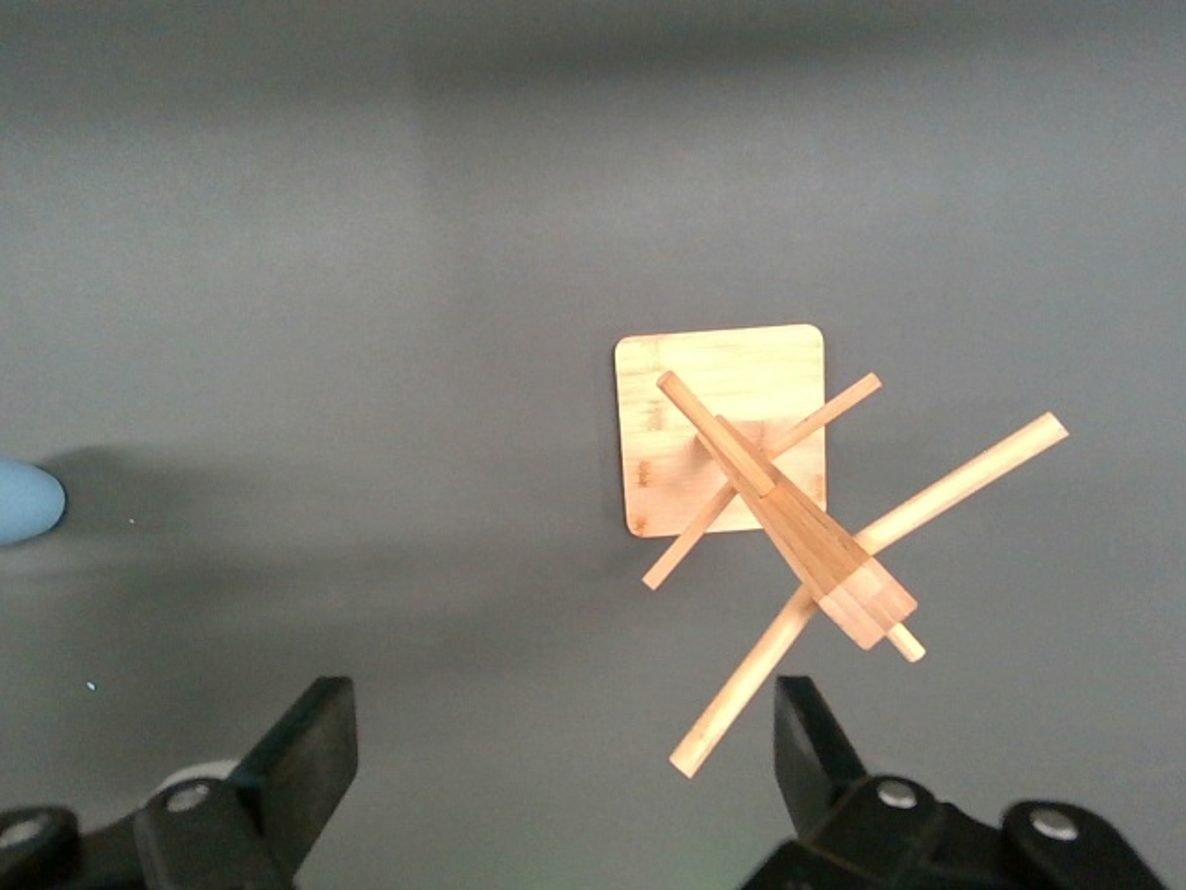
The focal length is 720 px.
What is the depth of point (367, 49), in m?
0.524
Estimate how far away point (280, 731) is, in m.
0.126
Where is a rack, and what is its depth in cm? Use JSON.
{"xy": [769, 494], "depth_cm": 34.1}
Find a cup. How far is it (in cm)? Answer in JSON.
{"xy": [21, 501], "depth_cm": 55.3}
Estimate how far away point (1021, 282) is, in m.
0.553
